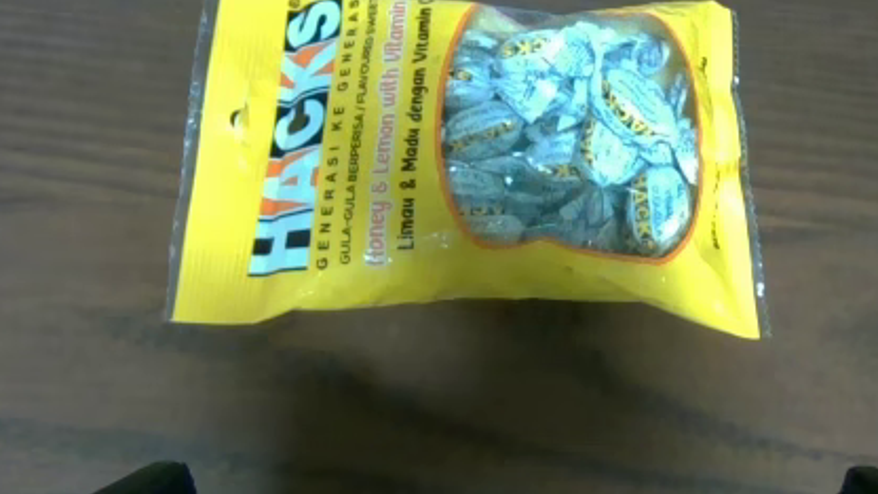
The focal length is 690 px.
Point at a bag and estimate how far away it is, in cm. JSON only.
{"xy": [450, 150], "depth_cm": 18.6}
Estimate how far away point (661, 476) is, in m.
0.20
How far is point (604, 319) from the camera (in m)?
0.21
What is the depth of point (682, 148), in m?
0.20
